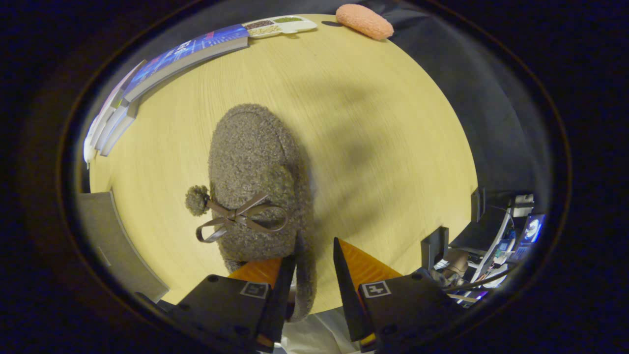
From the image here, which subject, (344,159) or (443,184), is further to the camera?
(443,184)

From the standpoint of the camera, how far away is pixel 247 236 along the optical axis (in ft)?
0.32

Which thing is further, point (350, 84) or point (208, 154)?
point (350, 84)

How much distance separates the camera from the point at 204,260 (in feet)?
0.48

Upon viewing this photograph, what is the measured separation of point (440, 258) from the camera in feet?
0.64

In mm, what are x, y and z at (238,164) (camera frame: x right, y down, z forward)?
(-55, -14, 100)

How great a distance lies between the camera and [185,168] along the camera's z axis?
14.9 cm

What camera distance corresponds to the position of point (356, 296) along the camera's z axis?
60mm

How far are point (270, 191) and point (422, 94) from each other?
0.34 metres

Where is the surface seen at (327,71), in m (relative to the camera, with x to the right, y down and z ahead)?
(0.013, -0.193, 0.186)

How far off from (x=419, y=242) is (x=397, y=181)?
0.12m

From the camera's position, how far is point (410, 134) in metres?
0.20

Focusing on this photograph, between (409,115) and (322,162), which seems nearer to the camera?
(322,162)

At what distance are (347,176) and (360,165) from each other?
0.02 meters

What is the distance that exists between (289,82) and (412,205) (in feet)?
0.85

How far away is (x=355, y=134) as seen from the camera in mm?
188

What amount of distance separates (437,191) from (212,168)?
0.30 metres

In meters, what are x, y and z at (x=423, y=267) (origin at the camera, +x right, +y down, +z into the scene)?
(0.184, 0.169, 0.199)

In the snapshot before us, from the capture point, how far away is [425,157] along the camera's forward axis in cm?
20.8

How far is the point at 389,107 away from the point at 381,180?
0.423ft

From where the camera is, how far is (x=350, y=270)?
0.293 feet
